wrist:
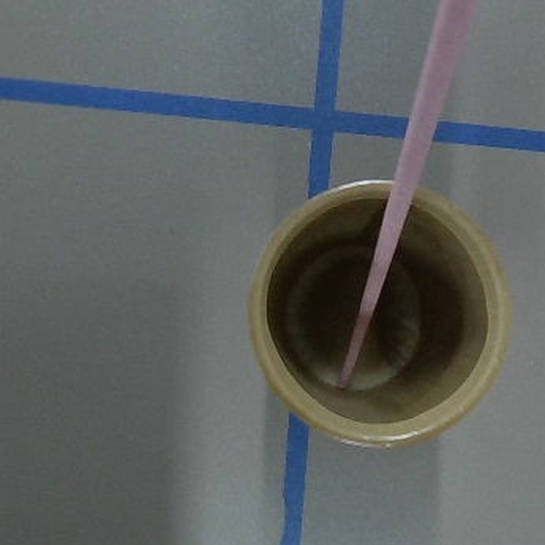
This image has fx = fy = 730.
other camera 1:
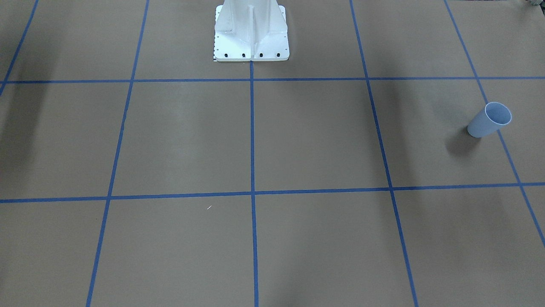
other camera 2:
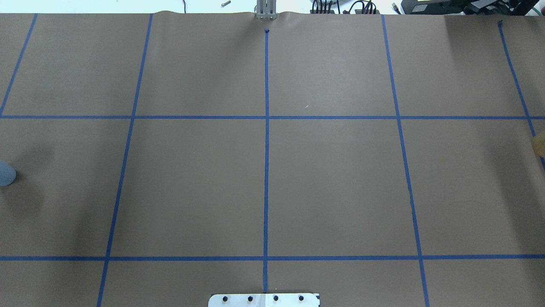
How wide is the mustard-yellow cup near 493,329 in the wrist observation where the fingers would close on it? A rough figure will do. around 8 cm
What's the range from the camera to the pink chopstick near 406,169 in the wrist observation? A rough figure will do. around 21 cm
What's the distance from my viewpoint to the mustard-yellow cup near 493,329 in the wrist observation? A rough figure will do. around 23 cm
